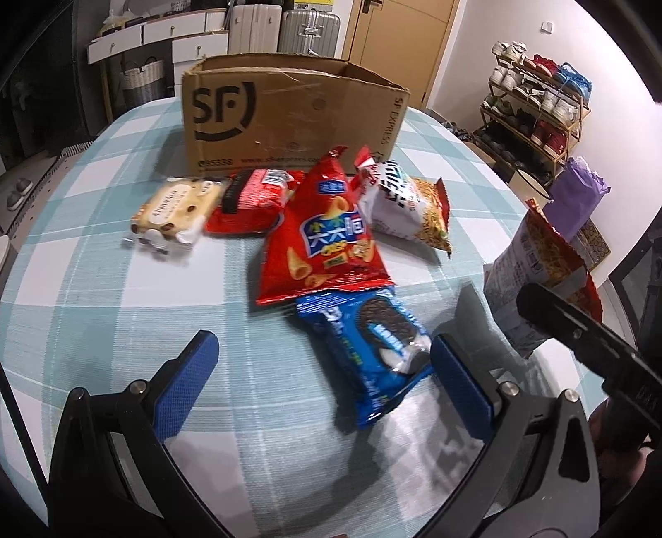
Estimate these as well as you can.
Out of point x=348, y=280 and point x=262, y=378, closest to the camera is point x=262, y=378.
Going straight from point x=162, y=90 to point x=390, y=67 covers 219.5 cm.
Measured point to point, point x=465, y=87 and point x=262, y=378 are 297.0 cm apart.
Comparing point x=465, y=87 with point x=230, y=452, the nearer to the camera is point x=230, y=452.
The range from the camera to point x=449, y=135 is 53.5 cm.
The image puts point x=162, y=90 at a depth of 138.5 cm.
